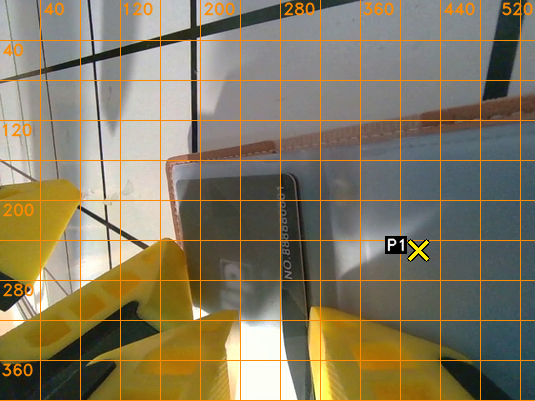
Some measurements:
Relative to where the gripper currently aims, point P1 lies 3.2 cm to the right and 3.0 cm up.
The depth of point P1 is 7.3 cm.
